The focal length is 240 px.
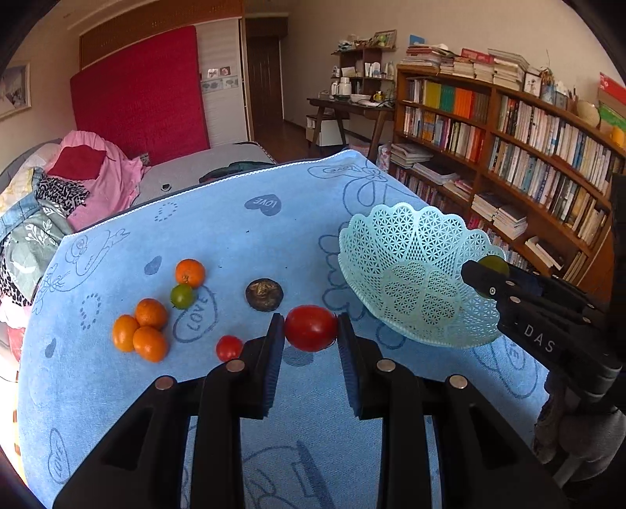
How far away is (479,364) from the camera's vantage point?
0.190m

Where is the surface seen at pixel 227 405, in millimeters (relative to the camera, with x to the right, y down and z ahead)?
(-24, 43, 58)

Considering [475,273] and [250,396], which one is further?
[475,273]

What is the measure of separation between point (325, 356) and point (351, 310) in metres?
0.062

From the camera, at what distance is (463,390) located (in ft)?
0.188

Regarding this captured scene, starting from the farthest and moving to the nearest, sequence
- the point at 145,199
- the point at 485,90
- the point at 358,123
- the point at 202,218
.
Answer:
1. the point at 358,123
2. the point at 145,199
3. the point at 485,90
4. the point at 202,218

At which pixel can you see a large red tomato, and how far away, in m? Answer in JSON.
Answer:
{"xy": [310, 328], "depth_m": 0.117}

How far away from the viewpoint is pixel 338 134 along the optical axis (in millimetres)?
2685

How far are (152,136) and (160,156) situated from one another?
0.962 ft

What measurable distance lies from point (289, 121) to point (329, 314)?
209.86 inches

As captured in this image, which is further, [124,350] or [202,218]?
[202,218]

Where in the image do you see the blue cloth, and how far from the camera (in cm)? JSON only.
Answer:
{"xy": [243, 243], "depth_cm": 34.2}

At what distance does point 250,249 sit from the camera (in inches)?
13.10

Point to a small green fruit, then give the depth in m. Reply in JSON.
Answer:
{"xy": [182, 296], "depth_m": 0.246}

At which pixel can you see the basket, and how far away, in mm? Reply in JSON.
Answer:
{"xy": [407, 250], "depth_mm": 310}

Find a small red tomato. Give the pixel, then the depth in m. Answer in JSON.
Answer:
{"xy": [229, 348], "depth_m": 0.205}

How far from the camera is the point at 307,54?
9.480 feet

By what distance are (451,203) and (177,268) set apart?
5.324ft

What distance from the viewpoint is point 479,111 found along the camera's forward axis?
954 mm

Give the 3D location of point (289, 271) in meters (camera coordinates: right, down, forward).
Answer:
(-0.026, 0.017, 0.302)

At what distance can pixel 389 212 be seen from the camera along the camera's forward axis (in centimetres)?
30.6

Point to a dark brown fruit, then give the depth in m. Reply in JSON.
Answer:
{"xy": [264, 294], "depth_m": 0.252}

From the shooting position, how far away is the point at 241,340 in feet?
0.767
